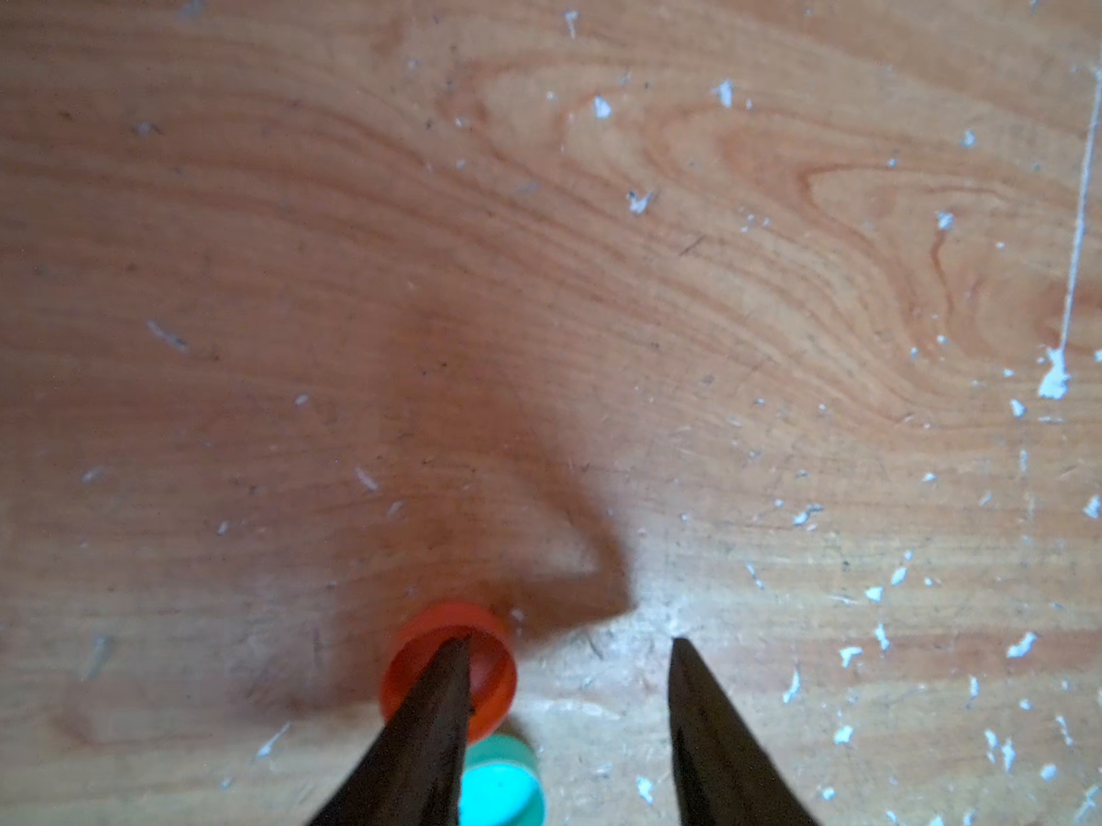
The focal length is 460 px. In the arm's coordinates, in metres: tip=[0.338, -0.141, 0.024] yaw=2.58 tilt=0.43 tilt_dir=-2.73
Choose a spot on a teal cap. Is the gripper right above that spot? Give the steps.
Teal cap: pixel (502, 783)
Going straight down, the gripper lands at: (552, 637)
Offset right in the image ~ -0.013 m
Offset up in the image ~ -0.027 m
Image right, in the arm's axes = (cos(yaw), sin(yaw)) = (cos(2.58), sin(2.58)) = (-0.846, 0.533)
Image up, in the arm's axes = (-sin(yaw), cos(yaw)) = (-0.533, -0.846)
Move = offset right * image right + offset up * image up = -0.013 * (-0.846, 0.533) + (-0.027) * (-0.533, -0.846) = (0.025, 0.016) m
Goal = tip + move = (0.338, -0.141) + (0.025, 0.016) = (0.363, -0.125) m
Distance to move = sqrt(0.025**2 + 0.016**2) = 0.030 m
Lined up (within 0.02 m)? 0.030 >= 0.02, so no
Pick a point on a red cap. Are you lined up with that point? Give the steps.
Red cap: pixel (490, 672)
Going straight down, the gripper lands at: (552, 637)
Offset right in the image ~ -0.015 m
Offset up in the image ~ -0.003 m
Image right, in the arm's axes = (cos(yaw), sin(yaw)) = (cos(2.58), sin(2.58)) = (-0.846, 0.533)
Image up, in the arm's axes = (-sin(yaw), cos(yaw)) = (-0.533, -0.846)
Move = offset right * image right + offset up * image up = -0.015 * (-0.846, 0.533) + (-0.003) * (-0.533, -0.846) = (0.014, -0.005) m
Goal = tip + move = (0.338, -0.141) + (0.014, -0.005) = (0.352, -0.146) m
Distance to move = sqrt(0.014**2 + (-0.005)**2) = 0.015 m
Lined up (within 0.02 m)? 0.015 < 0.02, so yes
